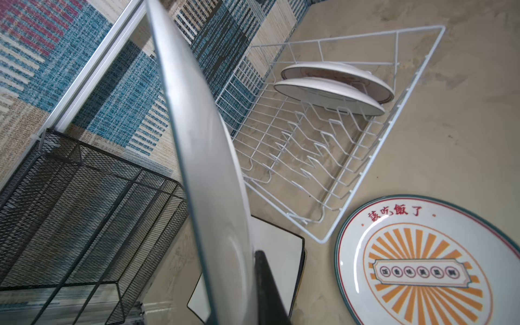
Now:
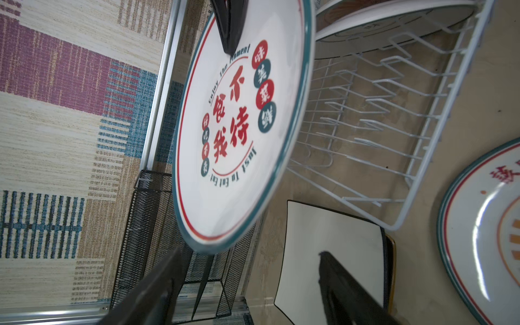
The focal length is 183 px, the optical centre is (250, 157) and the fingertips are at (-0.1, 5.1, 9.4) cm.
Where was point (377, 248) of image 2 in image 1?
[296, 256]
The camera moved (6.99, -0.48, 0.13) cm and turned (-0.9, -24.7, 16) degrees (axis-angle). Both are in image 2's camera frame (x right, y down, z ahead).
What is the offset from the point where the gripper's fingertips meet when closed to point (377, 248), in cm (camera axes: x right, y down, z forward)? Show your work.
Match in image 1: (296, 256)
Lens distortion: small
With the camera's turn undone = (296, 256) rotated by (0.9, 24.7, -16) degrees = (432, 246)
Shift in x = 432 - 377 = 55 px
Pixels from centre = 432 - 250 = 182 px
Depth = (focal length · move right - pixels from centre · move ahead) / shift = (183 · 6.99 - 182 · 0.13) / 55 = (1279.17 - 23.66) / 55 = 1255.51 / 55 = 22.8 cm
Right of the camera ≈ 16.0 cm
Down from the camera ≈ 10.8 cm
Offset = (right, down, depth) - fingertips = (16.0, 10.8, 22.8) - (-0.1, 5.1, 9.4) = (16.1, 5.7, 13.4) cm
Between the fingers? no
